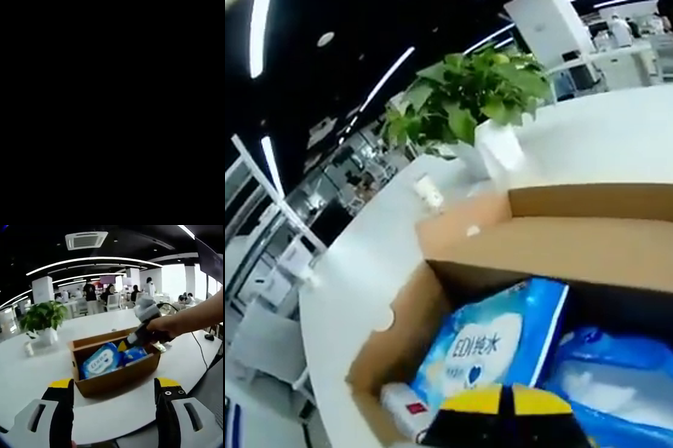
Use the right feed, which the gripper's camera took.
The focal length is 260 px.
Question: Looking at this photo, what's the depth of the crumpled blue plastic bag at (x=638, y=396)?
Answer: Around 7.8cm.

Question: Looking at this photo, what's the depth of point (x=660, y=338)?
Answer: Around 9.2cm.

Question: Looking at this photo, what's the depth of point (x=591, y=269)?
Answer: Around 13.3cm.

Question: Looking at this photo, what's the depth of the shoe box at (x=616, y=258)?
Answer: Around 13.8cm.

